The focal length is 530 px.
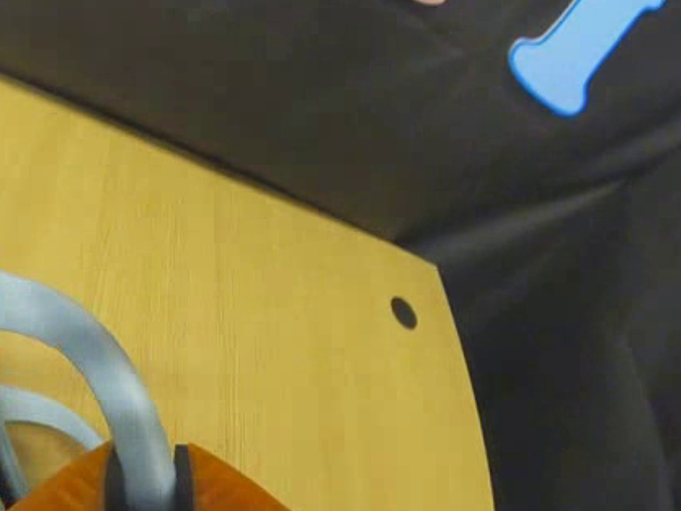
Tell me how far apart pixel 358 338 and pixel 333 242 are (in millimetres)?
157

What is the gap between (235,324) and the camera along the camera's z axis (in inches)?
19.33

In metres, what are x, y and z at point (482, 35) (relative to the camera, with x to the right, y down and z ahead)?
(0.172, -0.259, 0.512)

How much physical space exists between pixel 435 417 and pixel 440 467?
0.074 metres

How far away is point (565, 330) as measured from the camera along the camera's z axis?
2.597 ft

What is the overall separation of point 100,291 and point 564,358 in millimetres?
732

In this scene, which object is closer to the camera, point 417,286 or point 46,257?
point 46,257

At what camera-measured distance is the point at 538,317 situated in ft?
2.591

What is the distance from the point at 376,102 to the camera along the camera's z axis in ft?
1.832

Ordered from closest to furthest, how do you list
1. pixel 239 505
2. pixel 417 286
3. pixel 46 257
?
pixel 239 505 → pixel 46 257 → pixel 417 286

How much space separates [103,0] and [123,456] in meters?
0.456

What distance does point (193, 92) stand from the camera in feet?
1.653

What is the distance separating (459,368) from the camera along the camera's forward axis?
28.85 inches

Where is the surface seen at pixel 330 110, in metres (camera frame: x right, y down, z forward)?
(-0.004, -0.179, 0.557)

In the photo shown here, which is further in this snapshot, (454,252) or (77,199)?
(454,252)

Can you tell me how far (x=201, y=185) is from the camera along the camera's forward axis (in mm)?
580

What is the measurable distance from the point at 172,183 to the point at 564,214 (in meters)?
0.584

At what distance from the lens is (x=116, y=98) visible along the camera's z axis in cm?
49.2

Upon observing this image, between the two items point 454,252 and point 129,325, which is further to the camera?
point 454,252

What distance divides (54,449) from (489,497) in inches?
21.58

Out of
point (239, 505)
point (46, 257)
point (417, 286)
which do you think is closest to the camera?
point (239, 505)

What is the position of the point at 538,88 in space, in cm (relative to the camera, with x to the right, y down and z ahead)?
(25.8, -21.9, 58.6)

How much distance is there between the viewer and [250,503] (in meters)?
0.110
